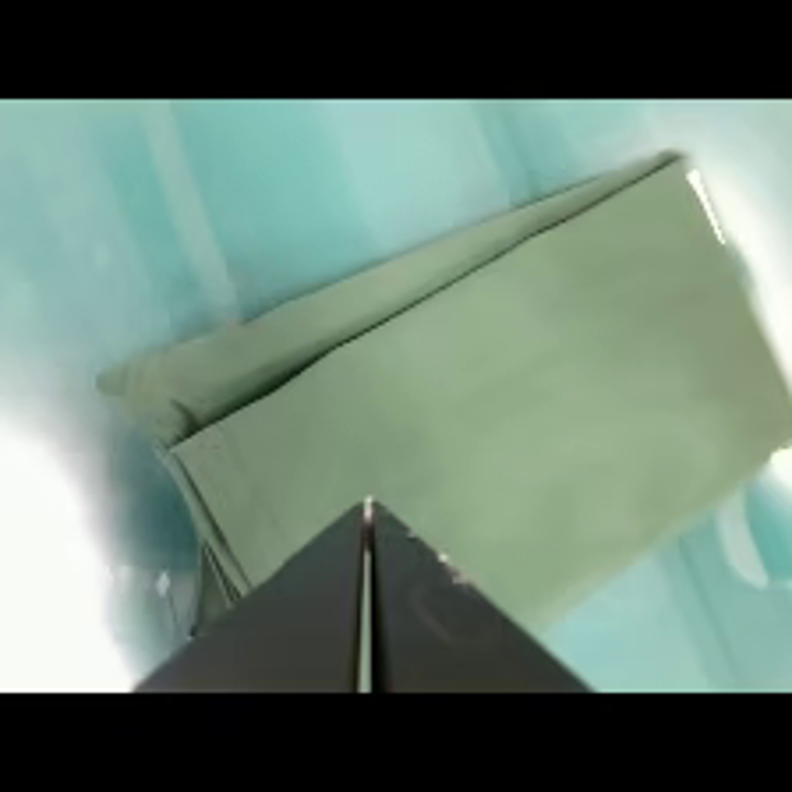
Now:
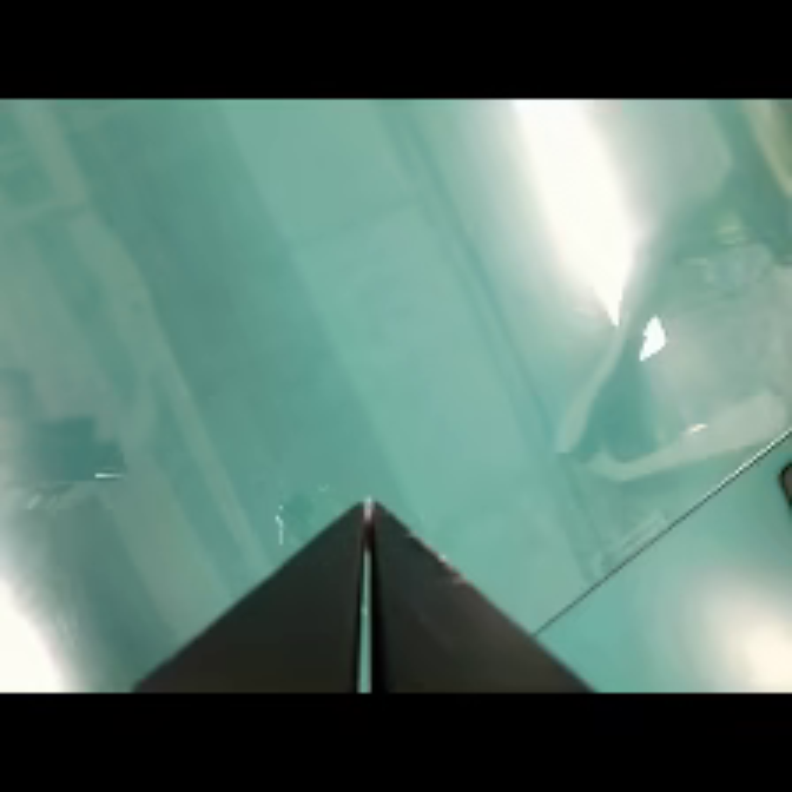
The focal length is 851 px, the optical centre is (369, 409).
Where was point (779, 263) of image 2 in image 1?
out of view
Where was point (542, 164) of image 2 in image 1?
out of view
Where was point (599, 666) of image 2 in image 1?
out of view
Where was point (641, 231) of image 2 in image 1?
out of view
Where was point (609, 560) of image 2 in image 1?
out of view
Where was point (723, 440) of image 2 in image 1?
out of view
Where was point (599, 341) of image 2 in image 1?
out of view
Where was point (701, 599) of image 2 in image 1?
out of view
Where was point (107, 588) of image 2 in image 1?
out of view
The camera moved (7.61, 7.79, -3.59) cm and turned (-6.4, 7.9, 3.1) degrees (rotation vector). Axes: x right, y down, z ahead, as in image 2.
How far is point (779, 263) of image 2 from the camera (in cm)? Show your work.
Match in image 1: out of view, so can't triangulate
Depth ≈ 66.6 cm
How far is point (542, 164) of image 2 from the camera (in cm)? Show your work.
Match in image 1: out of view, so can't triangulate
Depth ≈ 57.6 cm
